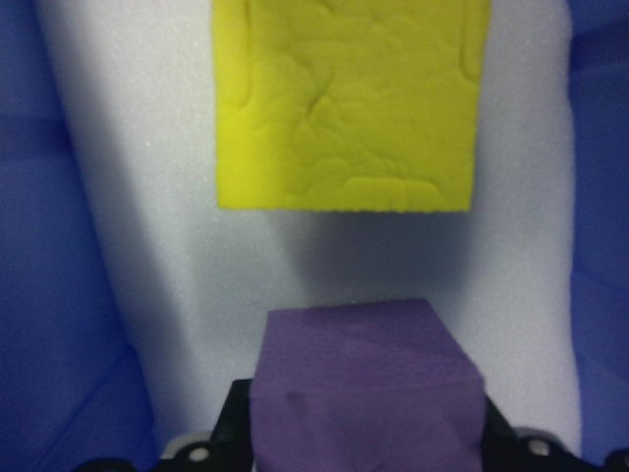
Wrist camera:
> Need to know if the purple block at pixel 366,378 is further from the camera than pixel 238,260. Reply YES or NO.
NO
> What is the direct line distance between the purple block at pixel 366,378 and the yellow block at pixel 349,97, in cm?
About 6.6 centimetres
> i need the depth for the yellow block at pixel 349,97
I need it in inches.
About 3.8 inches
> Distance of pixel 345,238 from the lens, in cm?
About 17.1 centimetres
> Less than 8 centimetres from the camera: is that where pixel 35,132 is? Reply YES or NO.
NO
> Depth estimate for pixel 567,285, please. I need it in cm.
About 17.8 centimetres
